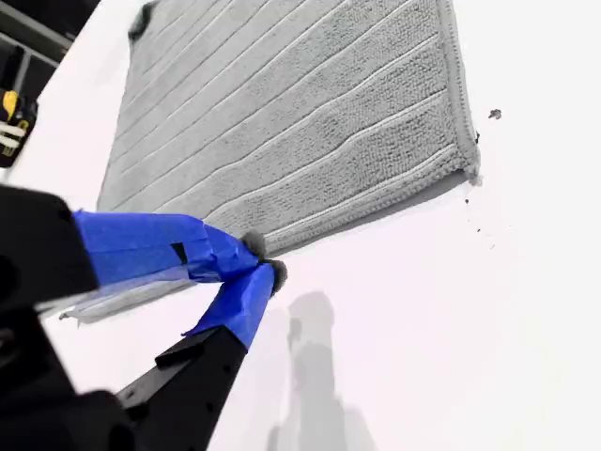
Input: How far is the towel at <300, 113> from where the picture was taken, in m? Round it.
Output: 0.20m
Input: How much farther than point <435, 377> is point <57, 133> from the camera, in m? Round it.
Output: 0.42m
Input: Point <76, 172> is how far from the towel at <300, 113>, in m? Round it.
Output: 0.32m
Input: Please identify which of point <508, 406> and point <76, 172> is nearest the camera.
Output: point <508, 406>
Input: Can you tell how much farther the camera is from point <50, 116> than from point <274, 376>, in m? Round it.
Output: 0.46m
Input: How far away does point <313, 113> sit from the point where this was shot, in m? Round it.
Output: 0.19m
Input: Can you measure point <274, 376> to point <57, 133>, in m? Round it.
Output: 0.52m
